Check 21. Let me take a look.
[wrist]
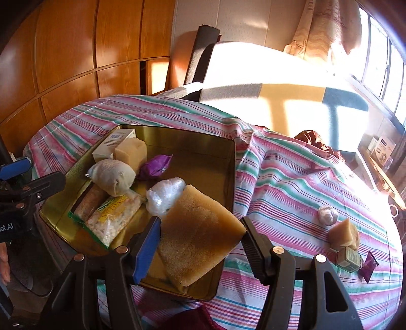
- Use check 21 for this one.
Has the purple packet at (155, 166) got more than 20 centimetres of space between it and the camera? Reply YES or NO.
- YES
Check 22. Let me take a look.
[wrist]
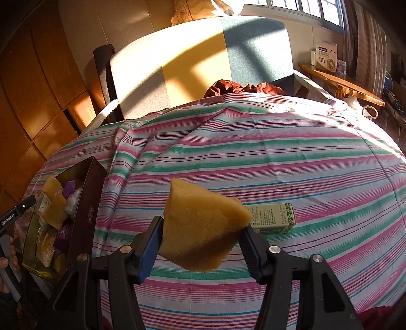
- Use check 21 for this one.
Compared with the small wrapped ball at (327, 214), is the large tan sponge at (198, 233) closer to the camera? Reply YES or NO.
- YES
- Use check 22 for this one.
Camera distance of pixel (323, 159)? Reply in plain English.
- It's about 23.7 centimetres away.
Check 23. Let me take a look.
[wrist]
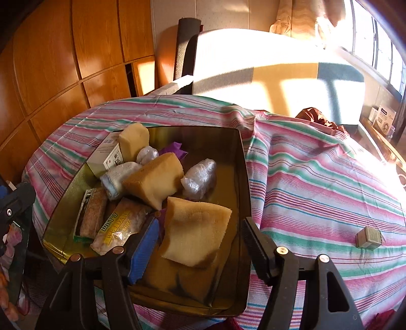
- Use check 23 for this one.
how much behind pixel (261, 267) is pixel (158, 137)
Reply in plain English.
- Pixel (158, 137) sits 23.7 centimetres further back.
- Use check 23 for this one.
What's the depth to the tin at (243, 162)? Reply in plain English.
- The camera is 21.5 centimetres from the tin at (243, 162).
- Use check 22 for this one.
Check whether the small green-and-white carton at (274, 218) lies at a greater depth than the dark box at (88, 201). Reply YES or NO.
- NO
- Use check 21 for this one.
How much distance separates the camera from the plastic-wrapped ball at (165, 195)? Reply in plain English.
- Estimated at 21.8 centimetres.
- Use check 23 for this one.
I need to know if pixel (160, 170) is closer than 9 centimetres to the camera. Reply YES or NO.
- NO
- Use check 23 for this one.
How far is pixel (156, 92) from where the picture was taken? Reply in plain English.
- 66.3 centimetres, roughly.
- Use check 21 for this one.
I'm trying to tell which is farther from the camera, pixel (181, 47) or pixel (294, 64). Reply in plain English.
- That would be pixel (181, 47).
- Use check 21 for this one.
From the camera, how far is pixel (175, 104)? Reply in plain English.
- The depth is 51.4 centimetres.
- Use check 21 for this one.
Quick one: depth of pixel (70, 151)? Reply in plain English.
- Close to 32.6 centimetres.
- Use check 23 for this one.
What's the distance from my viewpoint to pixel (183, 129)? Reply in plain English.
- The depth is 28.9 centimetres.
